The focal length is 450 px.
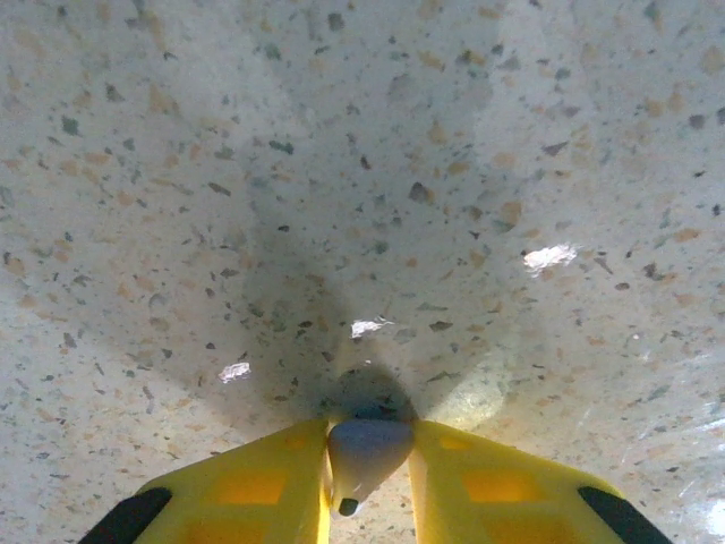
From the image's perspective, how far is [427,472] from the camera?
0.07 metres

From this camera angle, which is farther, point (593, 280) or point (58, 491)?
point (58, 491)

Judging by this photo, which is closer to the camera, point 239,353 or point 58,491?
point 239,353

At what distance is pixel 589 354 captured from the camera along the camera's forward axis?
8.0 centimetres

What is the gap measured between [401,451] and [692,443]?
0.06 metres

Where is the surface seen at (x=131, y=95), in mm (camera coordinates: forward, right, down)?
(61, -32, -25)

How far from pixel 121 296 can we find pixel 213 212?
0.98 inches

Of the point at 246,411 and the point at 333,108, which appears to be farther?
the point at 246,411

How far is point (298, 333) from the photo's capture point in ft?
0.26

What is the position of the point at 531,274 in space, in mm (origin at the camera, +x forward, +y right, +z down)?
(72, 27, 0)

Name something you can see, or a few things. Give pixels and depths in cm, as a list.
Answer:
- small white earbud (360, 449): 8.0 cm

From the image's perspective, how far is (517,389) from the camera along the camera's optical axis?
0.09 metres

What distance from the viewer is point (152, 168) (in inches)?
2.61

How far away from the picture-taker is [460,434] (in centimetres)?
8.1

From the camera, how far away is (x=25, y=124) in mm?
64

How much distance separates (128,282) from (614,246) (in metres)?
0.08

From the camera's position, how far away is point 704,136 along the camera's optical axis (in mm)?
61
